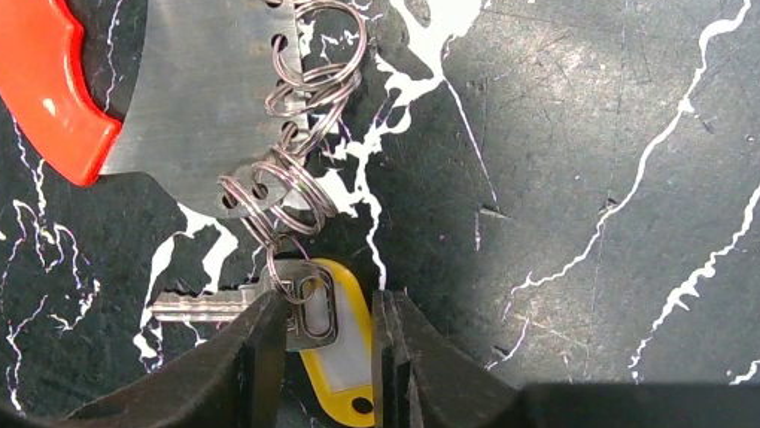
Estimate the distance from the camera to the serrated silver key. Answer in cm. Roughly is fine.
15 cm.

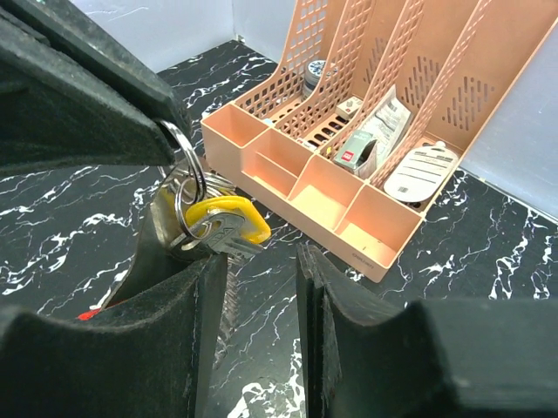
Estimate the distance from the camera to the small yellow key. Answer in cm. Roughly is fine.
11 cm.

